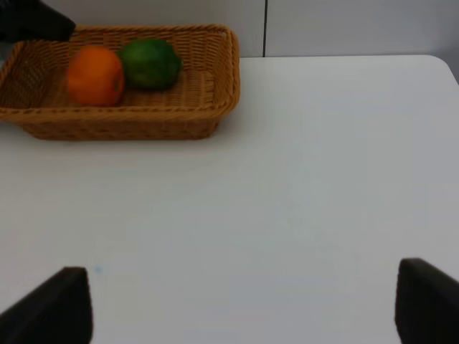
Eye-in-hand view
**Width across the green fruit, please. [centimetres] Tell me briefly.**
Close to 8.0 centimetres.

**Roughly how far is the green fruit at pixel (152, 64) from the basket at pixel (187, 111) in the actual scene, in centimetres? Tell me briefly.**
I'd say 11.7 centimetres.

